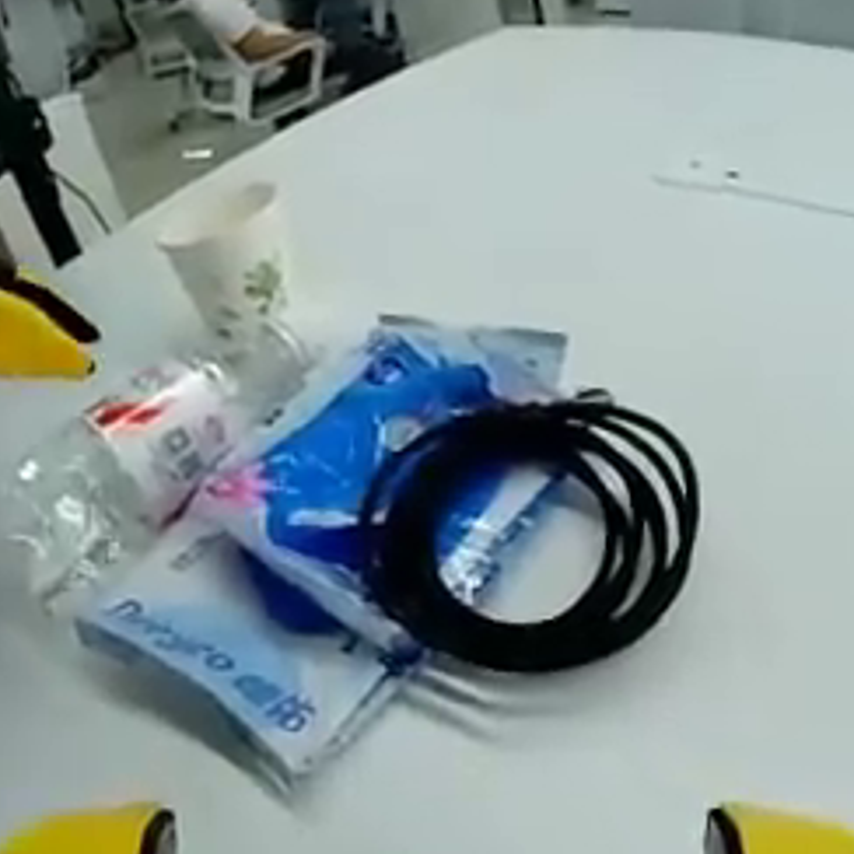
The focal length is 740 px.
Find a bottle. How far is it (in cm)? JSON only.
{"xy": [92, 491], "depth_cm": 28.6}
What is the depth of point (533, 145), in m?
0.572
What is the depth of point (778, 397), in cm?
29.8
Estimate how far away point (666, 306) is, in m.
0.364
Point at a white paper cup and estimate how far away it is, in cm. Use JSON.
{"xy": [225, 246], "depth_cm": 34.5}
